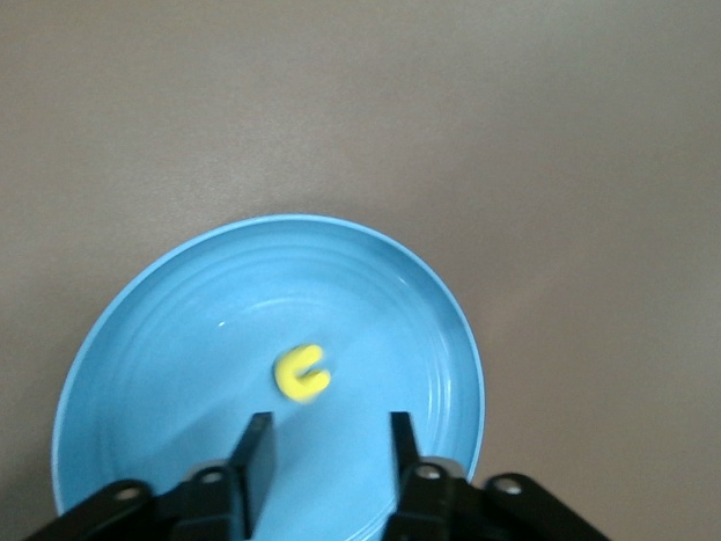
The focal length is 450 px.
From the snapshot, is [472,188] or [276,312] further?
[472,188]

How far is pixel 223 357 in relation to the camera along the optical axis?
210 mm

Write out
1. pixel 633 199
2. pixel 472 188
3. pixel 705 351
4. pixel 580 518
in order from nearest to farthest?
pixel 580 518
pixel 472 188
pixel 633 199
pixel 705 351

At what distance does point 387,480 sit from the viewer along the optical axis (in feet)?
0.781

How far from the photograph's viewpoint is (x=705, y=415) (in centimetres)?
33.5

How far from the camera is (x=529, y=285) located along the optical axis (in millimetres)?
279

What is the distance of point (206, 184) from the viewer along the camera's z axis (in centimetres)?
21.3

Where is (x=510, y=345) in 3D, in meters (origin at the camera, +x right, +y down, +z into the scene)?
(0.092, 0.046, 0.274)

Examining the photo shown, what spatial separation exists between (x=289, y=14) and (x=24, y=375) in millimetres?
208

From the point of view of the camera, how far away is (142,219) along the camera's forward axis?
8.03 inches

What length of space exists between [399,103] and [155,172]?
0.434 ft

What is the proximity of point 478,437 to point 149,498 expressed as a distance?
0.174 m

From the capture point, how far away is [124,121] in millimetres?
201

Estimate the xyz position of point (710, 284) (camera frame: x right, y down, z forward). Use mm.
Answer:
(265, 11, 336)

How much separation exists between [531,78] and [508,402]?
0.202 m

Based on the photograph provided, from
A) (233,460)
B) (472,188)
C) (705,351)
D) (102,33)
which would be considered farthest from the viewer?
(705,351)

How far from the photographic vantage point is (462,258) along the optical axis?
0.262 meters

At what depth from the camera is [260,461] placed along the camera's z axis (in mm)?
136

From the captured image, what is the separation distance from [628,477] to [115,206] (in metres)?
0.361

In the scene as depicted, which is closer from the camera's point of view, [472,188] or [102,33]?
[102,33]

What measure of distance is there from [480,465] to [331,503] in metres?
0.095

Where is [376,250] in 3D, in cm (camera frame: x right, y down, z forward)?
(0.8, -1.0, 22.2)

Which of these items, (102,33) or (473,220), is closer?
(102,33)
